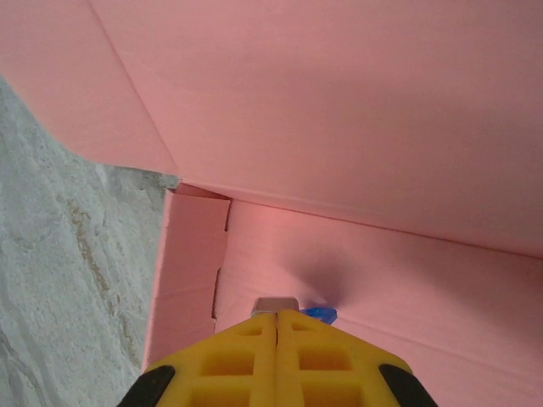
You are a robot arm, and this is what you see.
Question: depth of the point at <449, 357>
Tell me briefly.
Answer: About 12.6 cm from the camera.

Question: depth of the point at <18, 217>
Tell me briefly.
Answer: About 26.3 cm from the camera.

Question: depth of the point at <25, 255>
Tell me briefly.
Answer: About 25.8 cm from the camera.

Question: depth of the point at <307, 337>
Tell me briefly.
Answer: About 7.5 cm from the camera.

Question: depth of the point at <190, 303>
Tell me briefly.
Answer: About 15.5 cm from the camera.

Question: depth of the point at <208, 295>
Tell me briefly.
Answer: About 16.6 cm from the camera.

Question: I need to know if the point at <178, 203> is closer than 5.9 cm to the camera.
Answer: no

